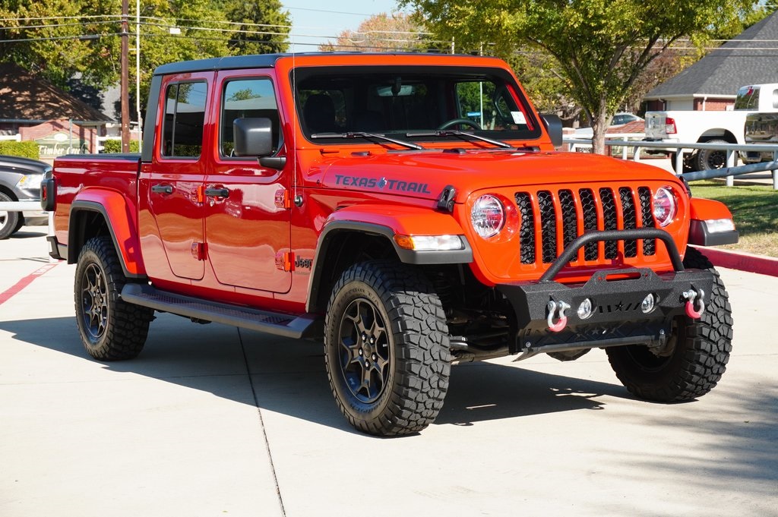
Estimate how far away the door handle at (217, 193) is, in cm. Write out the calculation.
Opposite edges: (204, 192), (229, 193)
Actual size ≈ 13.2 cm
Size in pixels = sqrt((229 - 204)^2 + (193 - 192)^2) = 25 px
Focal length ≈ 1570 px
Distance = focal length * actual size / size in pixels = 1570 * 13.2 / 25 = 829.0 cm
